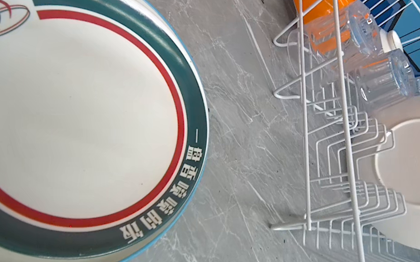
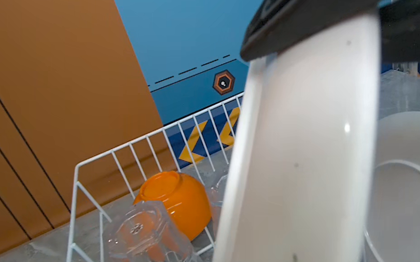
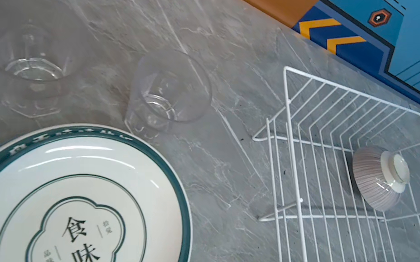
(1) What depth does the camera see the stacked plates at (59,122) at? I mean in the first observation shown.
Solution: roughly 23 cm
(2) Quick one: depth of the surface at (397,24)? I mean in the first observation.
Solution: roughly 67 cm
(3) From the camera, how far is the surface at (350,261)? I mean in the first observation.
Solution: roughly 40 cm
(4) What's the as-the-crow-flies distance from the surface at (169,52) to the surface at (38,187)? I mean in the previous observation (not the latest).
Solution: roughly 31 cm
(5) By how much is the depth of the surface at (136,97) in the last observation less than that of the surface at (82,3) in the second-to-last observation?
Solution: 9 cm
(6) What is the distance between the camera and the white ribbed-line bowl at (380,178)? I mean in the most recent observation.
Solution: roughly 48 cm
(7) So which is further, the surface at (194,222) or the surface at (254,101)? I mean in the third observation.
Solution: the surface at (254,101)
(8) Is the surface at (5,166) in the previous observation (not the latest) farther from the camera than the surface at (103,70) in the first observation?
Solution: yes
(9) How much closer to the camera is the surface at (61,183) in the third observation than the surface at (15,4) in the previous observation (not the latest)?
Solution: 16 cm
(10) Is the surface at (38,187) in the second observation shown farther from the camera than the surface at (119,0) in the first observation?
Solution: yes
